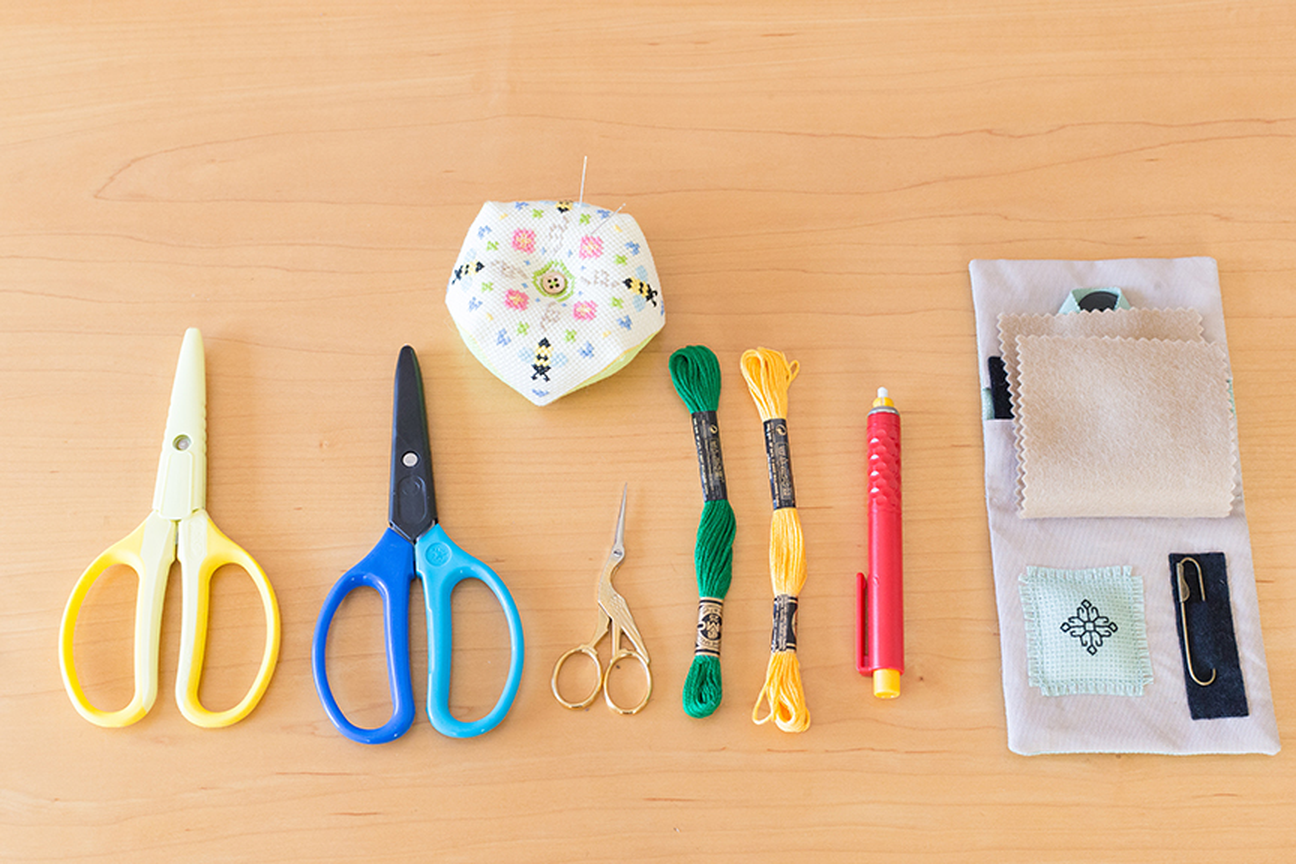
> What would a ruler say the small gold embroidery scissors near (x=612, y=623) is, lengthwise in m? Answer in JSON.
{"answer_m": 0.085}
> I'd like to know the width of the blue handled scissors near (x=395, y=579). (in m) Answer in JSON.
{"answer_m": 0.067}
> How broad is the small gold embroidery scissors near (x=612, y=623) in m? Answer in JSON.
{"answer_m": 0.034}
